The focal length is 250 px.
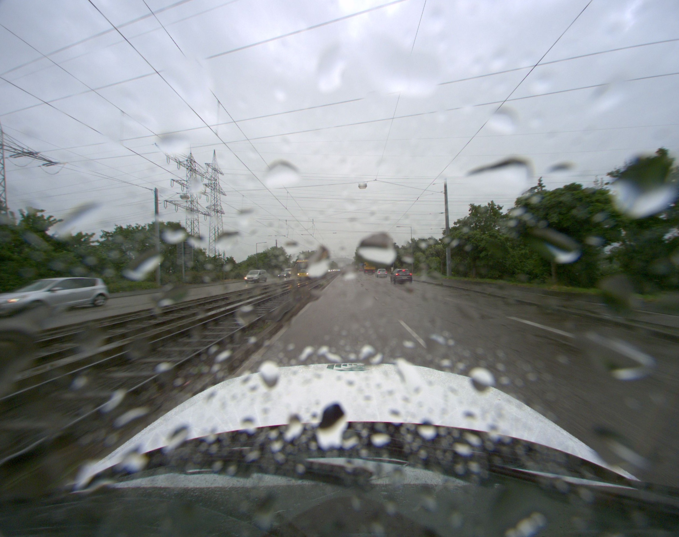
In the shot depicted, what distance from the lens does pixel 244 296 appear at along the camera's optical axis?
17340 millimetres

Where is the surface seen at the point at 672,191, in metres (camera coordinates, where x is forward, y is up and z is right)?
(15.18, 4.47, 19.62)

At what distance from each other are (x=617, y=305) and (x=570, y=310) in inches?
58.8

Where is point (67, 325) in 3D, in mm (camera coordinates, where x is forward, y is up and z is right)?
(8186, -1861, -8907)

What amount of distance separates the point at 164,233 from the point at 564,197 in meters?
47.5

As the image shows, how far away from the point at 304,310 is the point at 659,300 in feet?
38.4

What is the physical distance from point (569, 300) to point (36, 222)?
38761 mm

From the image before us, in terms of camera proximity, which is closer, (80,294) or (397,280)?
(80,294)

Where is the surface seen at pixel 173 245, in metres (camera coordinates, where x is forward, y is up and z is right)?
(39.83, 3.33, -26.79)

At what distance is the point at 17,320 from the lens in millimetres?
10336

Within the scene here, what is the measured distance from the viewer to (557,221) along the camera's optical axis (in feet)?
41.1

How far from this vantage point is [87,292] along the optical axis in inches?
513

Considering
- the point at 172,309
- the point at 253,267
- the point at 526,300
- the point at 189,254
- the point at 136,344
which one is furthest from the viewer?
the point at 253,267

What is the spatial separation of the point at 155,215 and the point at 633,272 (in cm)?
4270

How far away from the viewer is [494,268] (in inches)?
1214

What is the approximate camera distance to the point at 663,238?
1458cm

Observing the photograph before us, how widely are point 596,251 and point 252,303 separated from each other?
20830 millimetres

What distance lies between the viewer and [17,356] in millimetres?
5508

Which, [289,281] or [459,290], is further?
[289,281]

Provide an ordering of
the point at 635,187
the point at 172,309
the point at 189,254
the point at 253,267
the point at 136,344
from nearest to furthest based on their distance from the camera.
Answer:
the point at 136,344
the point at 172,309
the point at 635,187
the point at 189,254
the point at 253,267

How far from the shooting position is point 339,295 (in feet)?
46.7

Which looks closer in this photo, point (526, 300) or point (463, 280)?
point (526, 300)

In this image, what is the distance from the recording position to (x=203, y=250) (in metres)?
49.1
